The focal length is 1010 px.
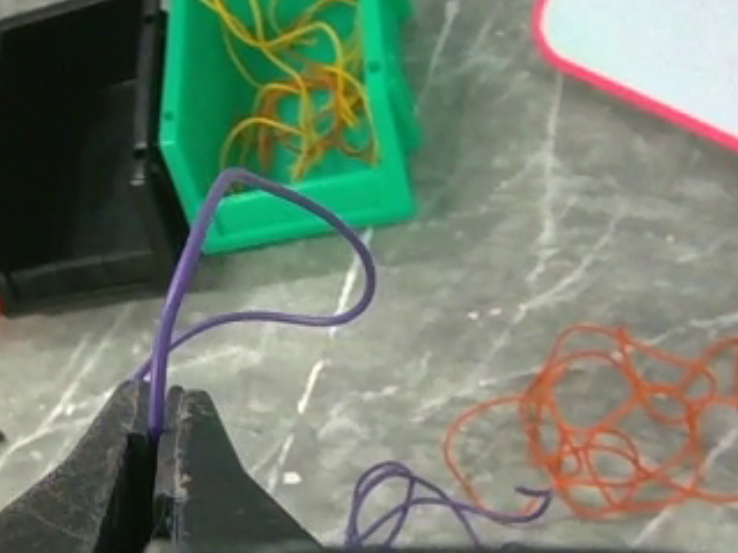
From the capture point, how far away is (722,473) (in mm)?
454

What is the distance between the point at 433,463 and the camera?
0.49m

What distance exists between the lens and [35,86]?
615mm

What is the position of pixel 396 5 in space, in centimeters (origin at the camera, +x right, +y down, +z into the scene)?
(1.4, -15.3, 58.0)

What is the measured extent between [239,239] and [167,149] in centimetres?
6.2

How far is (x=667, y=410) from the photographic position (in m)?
0.47

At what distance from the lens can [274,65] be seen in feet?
1.96

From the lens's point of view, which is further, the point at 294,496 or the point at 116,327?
the point at 116,327

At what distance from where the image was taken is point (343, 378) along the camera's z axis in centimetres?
52.1

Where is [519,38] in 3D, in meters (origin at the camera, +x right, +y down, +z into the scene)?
(0.080, -0.131, 0.573)

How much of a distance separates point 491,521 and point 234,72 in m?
0.29

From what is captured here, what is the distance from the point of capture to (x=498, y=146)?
1.802 ft

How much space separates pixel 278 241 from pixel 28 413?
0.18m

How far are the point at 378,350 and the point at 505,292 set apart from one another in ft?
0.23

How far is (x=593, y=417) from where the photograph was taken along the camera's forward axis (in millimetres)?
478

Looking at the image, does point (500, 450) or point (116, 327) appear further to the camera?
point (116, 327)

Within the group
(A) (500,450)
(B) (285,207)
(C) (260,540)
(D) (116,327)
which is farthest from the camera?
(D) (116,327)

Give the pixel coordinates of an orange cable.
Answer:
(628,419)
